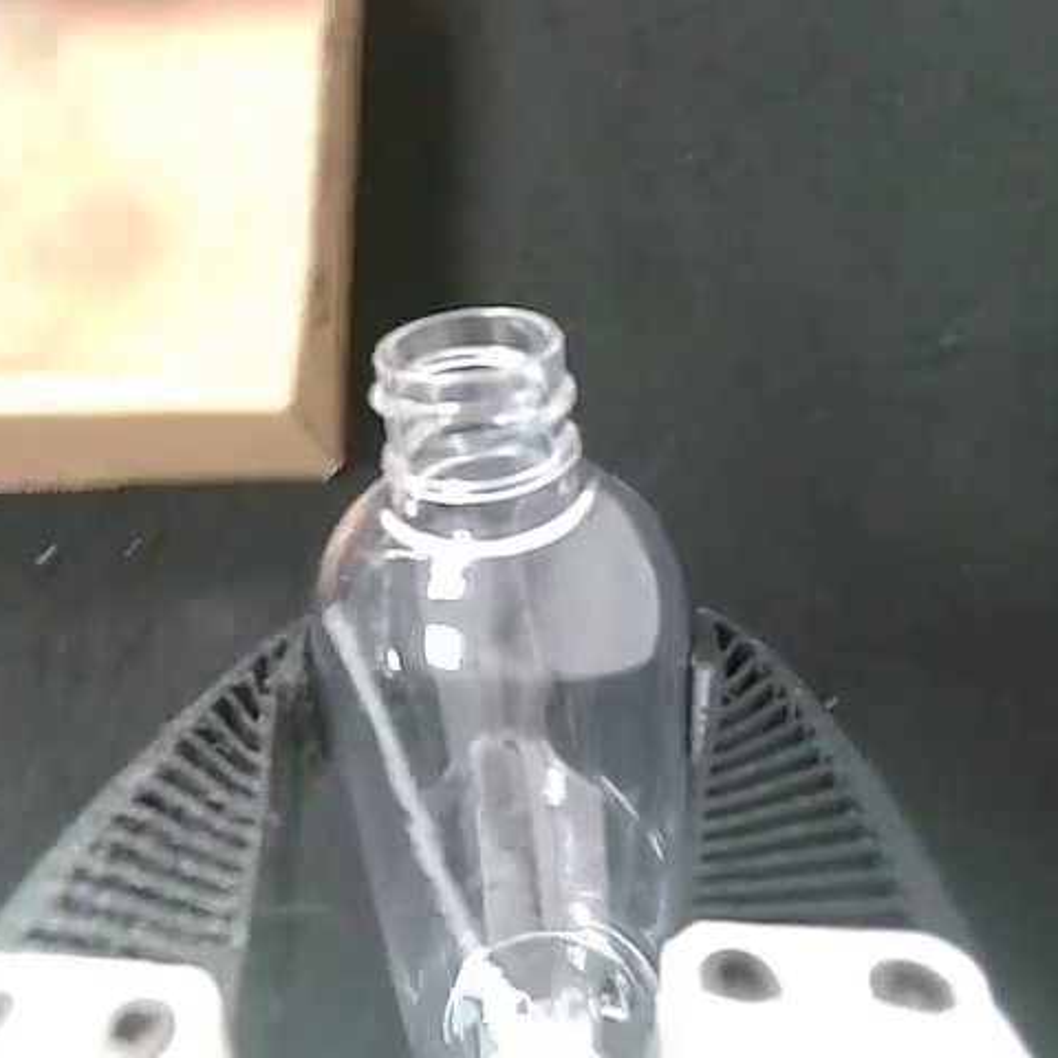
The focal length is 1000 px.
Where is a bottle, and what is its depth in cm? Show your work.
Position in the image: (497, 633)
Endpoints: (318, 683), (686, 683)
Size in pixels = 686 − 318 = 368 px
Actual size ≈ 4.4 cm
Distance = focal length × actual size / size in pixels = 1000 × 4.4 / 368 = 12.0 cm
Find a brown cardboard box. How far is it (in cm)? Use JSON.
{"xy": [67, 274], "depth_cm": 25.0}
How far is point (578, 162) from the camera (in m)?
0.254
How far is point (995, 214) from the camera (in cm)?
24.6
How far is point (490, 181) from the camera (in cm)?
25.3
